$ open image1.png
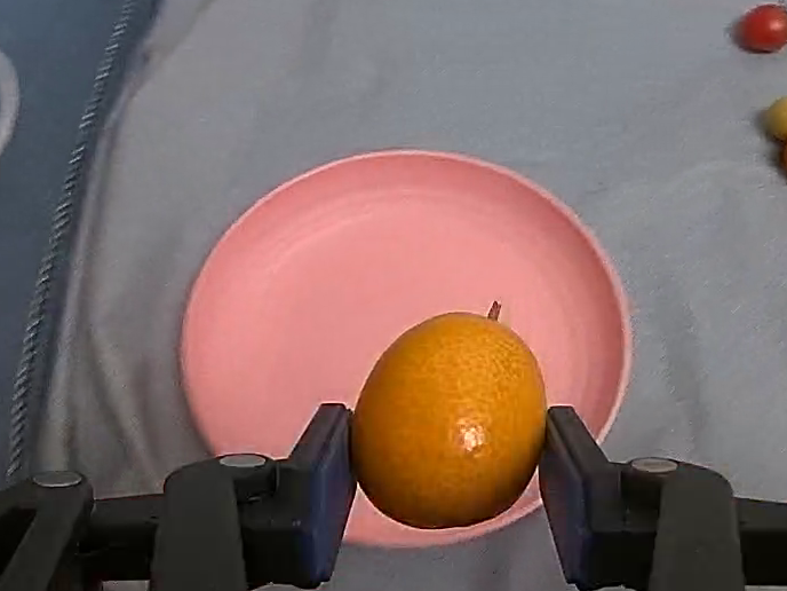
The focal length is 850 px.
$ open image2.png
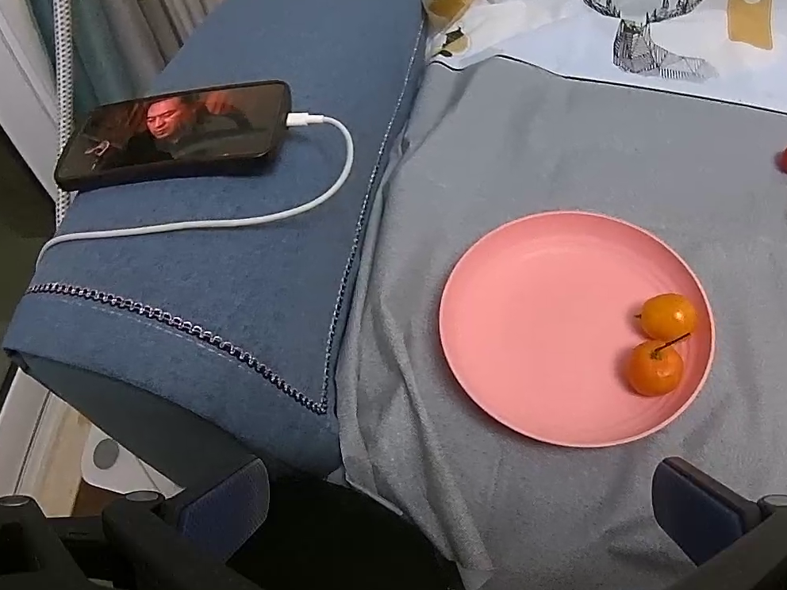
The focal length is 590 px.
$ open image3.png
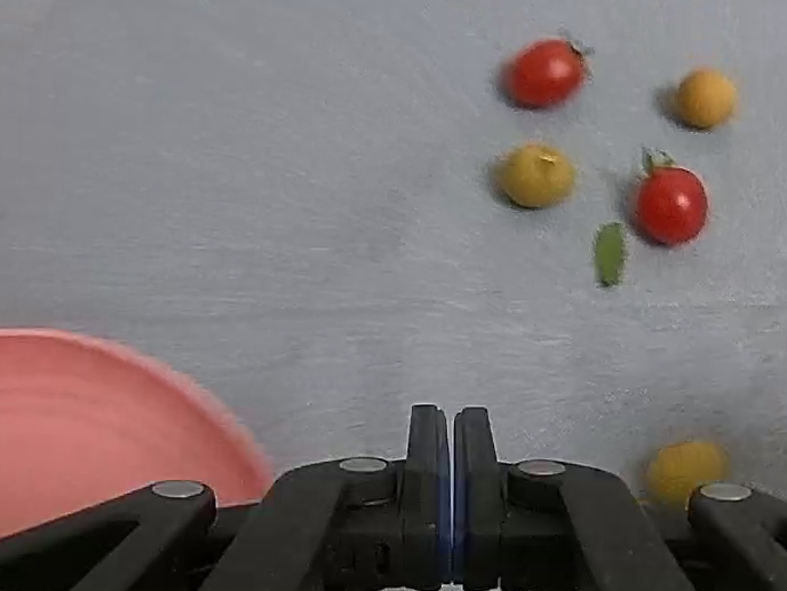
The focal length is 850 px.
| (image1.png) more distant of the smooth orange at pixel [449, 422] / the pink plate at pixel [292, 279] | The pink plate |
